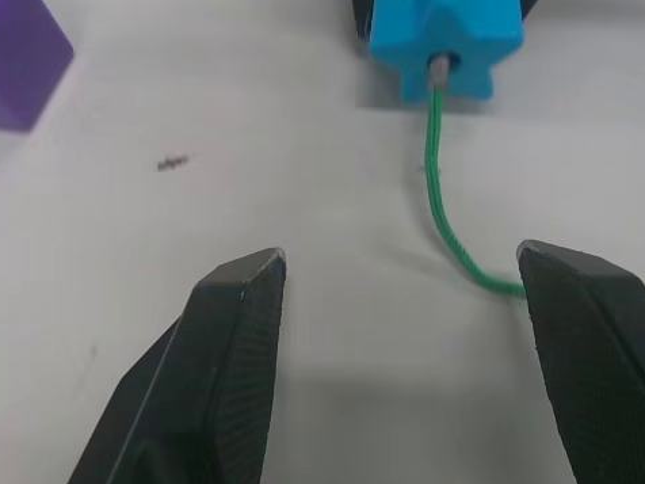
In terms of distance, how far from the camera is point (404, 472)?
0.094m

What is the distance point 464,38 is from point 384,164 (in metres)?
0.033

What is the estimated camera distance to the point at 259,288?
0.261ft

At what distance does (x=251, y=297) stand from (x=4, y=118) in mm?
94

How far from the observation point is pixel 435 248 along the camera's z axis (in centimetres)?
11.4

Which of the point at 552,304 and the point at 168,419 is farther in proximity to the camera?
the point at 552,304

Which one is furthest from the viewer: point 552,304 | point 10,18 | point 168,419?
point 10,18

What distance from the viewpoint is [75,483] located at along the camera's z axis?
5.9 centimetres

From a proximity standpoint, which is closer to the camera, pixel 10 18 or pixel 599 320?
pixel 599 320

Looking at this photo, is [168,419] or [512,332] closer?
[168,419]

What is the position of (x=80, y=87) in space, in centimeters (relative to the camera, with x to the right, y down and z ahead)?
(-6.4, -4.1, 14.2)

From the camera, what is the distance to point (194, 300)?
73mm

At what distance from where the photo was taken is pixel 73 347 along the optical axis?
0.361 ft

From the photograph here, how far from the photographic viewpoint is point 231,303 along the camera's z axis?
0.235 ft

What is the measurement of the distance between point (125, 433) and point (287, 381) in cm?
4.5

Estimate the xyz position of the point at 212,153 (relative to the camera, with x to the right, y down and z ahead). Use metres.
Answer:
(-0.026, -0.021, 0.129)

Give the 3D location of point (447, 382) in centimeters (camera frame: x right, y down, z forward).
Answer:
(2.4, 2.7, 10.1)

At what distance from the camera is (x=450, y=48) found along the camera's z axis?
10.9 centimetres

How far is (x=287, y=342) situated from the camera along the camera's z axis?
0.106m

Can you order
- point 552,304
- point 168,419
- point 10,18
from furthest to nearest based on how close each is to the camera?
point 10,18 > point 552,304 > point 168,419

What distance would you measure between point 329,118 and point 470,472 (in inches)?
3.30

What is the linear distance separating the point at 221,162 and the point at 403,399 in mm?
68

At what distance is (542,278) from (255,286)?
46 millimetres
